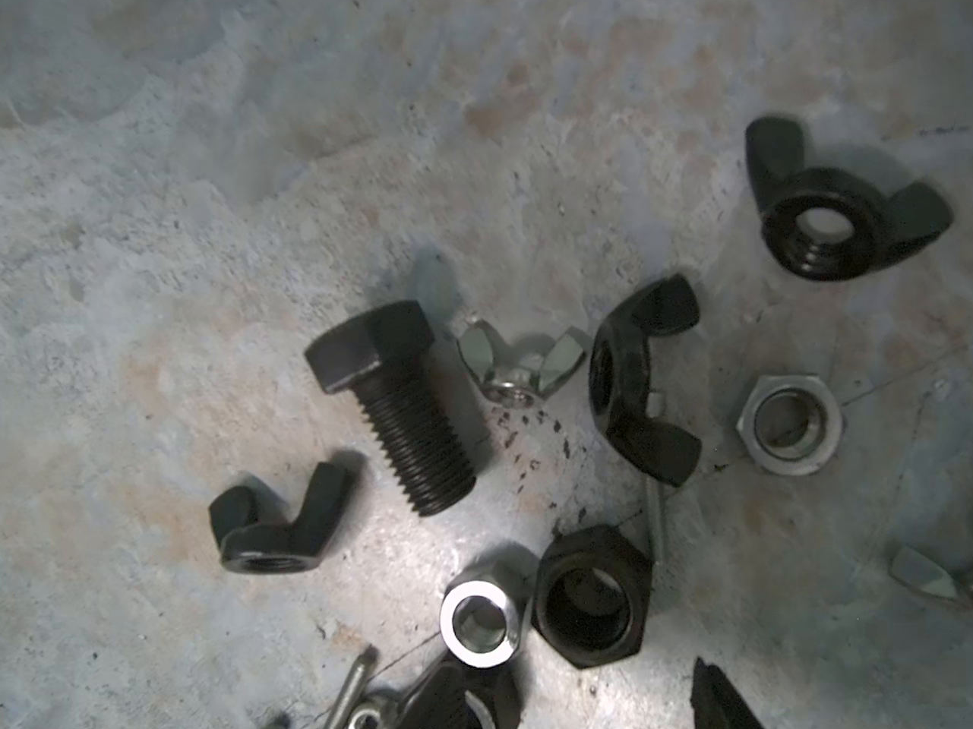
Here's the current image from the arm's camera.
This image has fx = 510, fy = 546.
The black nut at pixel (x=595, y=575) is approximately 0.9 in in width.
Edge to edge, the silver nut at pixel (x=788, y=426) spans 0.8 in.
